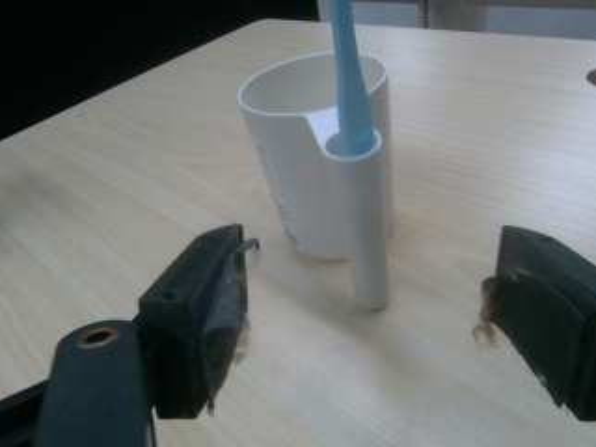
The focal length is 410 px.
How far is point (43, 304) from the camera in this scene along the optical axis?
270mm

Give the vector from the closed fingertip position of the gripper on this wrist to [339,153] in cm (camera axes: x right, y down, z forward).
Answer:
(-0.2, -3.4, 4.5)

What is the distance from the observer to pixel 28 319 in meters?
0.262

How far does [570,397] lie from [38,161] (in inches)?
19.22

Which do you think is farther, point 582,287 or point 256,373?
point 256,373

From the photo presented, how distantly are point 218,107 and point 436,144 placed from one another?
244 millimetres

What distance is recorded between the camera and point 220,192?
0.320m

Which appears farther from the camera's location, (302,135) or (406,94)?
(406,94)

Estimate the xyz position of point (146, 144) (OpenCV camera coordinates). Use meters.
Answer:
(-0.147, -0.078, 0.410)

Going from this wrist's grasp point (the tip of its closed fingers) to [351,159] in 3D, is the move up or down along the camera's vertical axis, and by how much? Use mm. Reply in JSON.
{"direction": "up", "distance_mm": 29}

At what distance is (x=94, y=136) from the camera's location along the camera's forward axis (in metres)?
0.450

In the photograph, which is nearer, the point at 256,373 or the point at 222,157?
the point at 256,373

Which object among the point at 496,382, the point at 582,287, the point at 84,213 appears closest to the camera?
the point at 582,287

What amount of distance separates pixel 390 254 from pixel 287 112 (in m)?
0.101

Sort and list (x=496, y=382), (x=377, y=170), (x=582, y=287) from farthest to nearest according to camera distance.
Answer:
(x=496, y=382) > (x=377, y=170) > (x=582, y=287)

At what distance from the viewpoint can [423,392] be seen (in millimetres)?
172

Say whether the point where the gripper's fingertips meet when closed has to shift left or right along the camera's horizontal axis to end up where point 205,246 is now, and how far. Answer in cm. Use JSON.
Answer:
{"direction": "left", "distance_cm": 3.8}

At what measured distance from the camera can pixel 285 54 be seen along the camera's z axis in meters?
0.522

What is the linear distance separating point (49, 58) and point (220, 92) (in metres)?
0.249

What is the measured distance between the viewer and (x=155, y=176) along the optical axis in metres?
0.361

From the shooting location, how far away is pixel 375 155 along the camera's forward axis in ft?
0.461

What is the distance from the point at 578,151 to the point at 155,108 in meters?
0.421

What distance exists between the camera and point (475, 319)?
0.191 metres

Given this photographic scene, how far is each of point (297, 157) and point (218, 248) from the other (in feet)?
0.357

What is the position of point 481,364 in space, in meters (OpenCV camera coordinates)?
(0.083, 0.063, 0.175)

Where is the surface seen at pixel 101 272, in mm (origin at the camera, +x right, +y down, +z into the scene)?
(-129, 33, 280)

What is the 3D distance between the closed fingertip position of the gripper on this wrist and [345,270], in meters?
0.124
